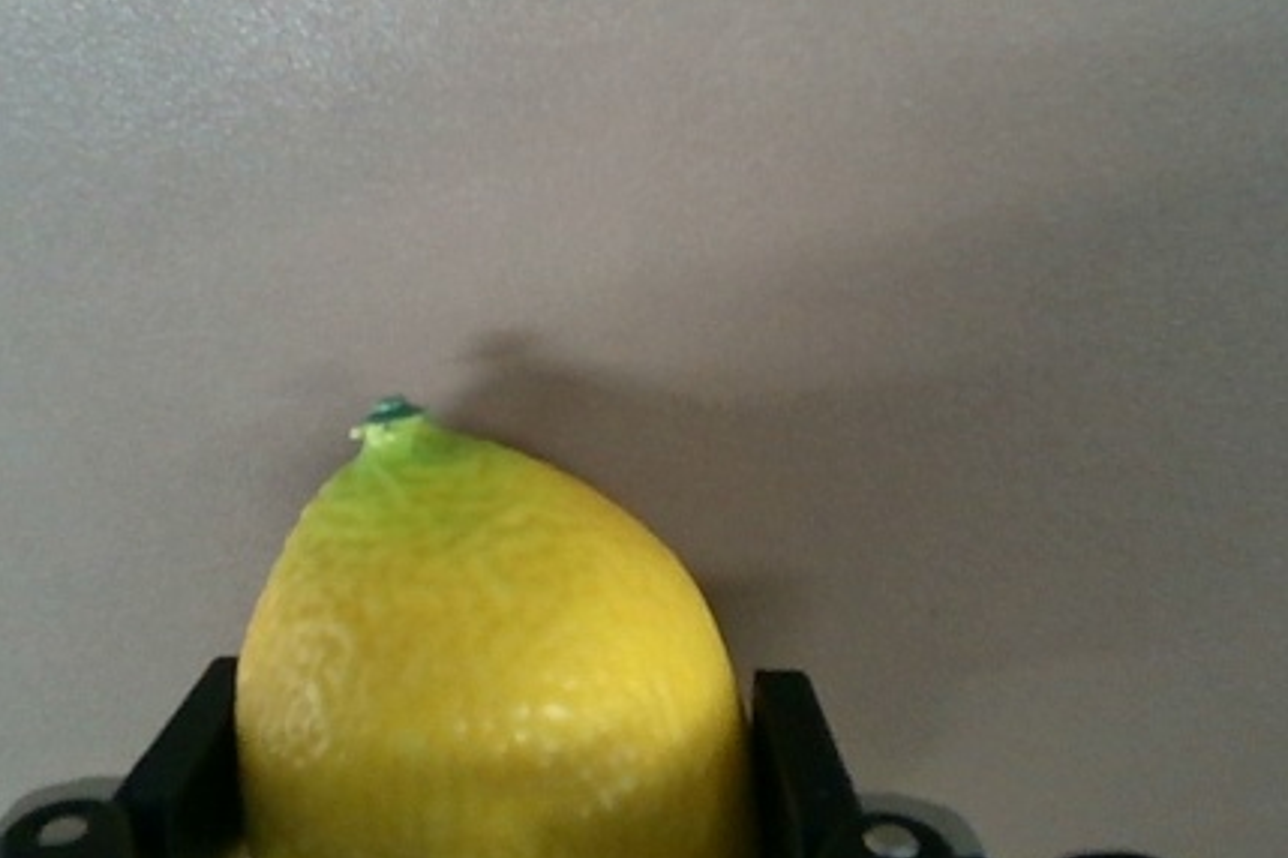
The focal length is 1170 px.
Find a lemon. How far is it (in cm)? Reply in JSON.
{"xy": [490, 718], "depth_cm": 12.2}
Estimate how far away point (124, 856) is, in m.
0.113
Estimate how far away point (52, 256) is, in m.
0.165
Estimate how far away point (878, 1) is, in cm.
14.1
